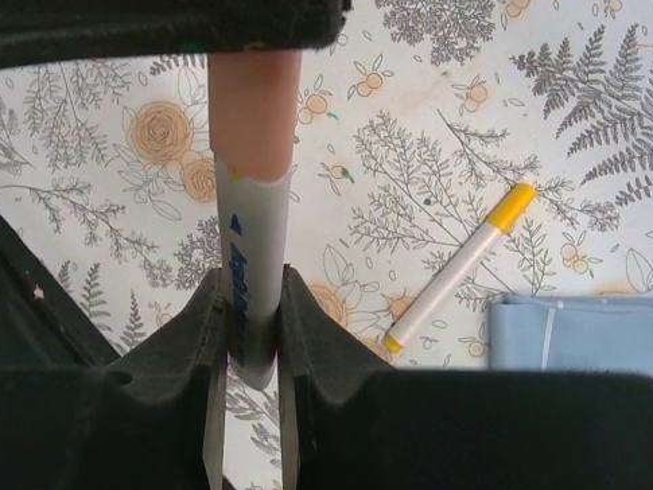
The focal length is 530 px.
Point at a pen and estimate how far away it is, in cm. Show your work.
Pixel: (497, 225)
Endpoints: (388, 348), (531, 186)
Size in pixels = √((531 − 388)² + (348 − 186)²) = 216 px
True size ≈ 12.2 cm
Distance from the camera = focal length × true size / size in pixels = 530 × 12.2 / 216 = 29.9 cm
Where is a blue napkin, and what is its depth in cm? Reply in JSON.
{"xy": [626, 333], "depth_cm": 28.9}
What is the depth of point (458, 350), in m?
0.31
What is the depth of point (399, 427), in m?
0.03
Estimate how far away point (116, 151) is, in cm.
33.4
